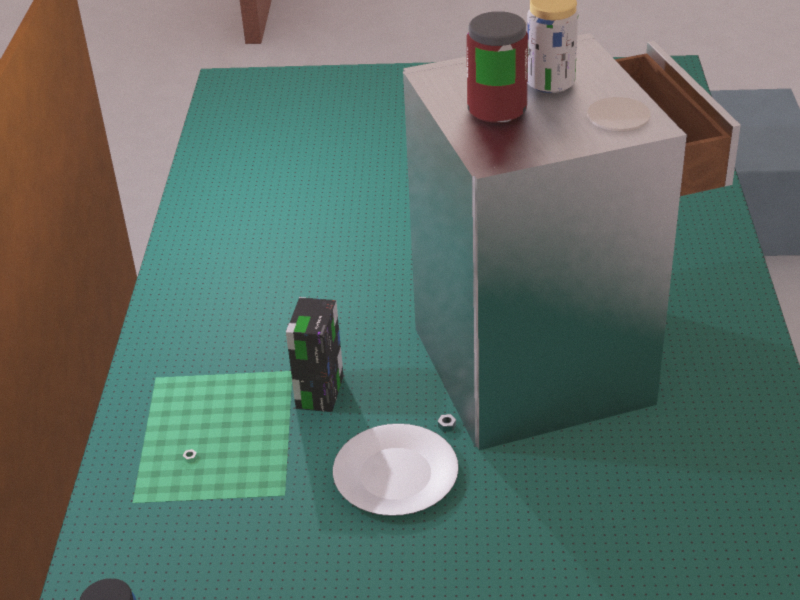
**Is the distance from the camera to the jar at (497, 66) smaller than the distance from the camera to the nut at (447, 420)?
(1) Yes
(2) No**
1

**How far away from the viewer does pixel (461, 39) sit?
(1) 10.1 meters
(2) 20.8 meters
(3) 42.9 meters
(4) 4.9 meters**
4

**Which is the closer of the two, pixel (546, 422) or pixel (315, 133)?
(1) pixel (546, 422)
(2) pixel (315, 133)**
1

**Which would the camera see as farther away: pixel (422, 183) or pixel (350, 282)?
(1) pixel (350, 282)
(2) pixel (422, 183)**
1

**Estimate how far the jar at (497, 66) lies from the plate at (395, 469) in the physical scene.
(1) 0.7 meters
(2) 0.3 meters**
1

**From this vantage point, how far off is the plate at (395, 469)?
(1) 2.0 meters
(2) 3.8 meters
(3) 7.0 meters**
1

